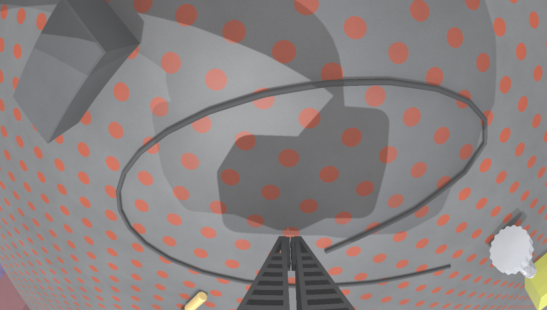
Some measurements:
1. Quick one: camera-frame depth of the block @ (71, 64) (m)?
0.083 metres
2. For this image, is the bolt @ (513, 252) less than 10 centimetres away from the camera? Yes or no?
no
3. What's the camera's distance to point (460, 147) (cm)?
12.5 centimetres
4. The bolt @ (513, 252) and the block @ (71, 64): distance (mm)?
295 millimetres
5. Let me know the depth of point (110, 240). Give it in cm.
17.4 centimetres
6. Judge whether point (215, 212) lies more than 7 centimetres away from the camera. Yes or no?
yes
